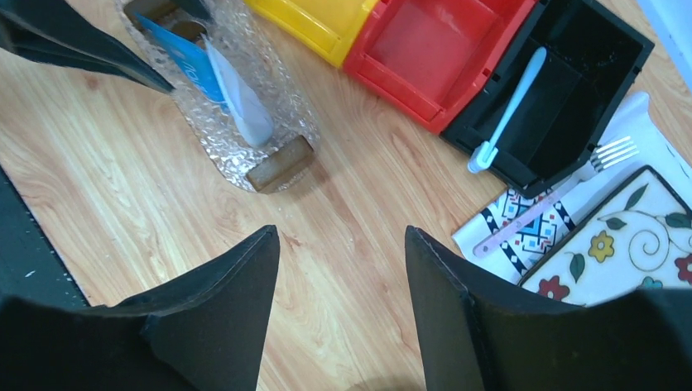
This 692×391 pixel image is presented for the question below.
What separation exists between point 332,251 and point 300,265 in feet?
0.121

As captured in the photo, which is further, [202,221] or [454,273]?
[202,221]

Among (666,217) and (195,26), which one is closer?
(195,26)

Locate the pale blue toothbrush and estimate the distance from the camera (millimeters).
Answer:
(511, 103), 366 millimeters

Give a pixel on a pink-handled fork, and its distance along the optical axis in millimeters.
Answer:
[546,202], 397 millimeters

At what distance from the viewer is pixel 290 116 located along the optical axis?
322 millimetres

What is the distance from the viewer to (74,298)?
349mm

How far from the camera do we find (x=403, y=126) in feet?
1.285

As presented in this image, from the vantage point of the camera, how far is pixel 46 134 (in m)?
0.353

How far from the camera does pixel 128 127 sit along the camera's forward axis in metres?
0.361

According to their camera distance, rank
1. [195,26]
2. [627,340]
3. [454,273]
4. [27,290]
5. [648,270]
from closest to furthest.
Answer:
1. [627,340]
2. [454,273]
3. [195,26]
4. [27,290]
5. [648,270]

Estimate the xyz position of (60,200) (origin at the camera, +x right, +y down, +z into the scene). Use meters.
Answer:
(-0.287, 0.005, 0.352)

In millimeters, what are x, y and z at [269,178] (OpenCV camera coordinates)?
(-63, -14, 293)

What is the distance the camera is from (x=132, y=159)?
0.361 metres

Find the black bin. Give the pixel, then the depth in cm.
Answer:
[596, 45], 37.0 cm

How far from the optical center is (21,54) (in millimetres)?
189

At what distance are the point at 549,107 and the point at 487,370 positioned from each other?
1.383ft

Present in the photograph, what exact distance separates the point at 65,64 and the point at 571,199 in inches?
18.65

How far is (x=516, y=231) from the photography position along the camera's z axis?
395 mm

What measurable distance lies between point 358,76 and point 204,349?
12.81 inches
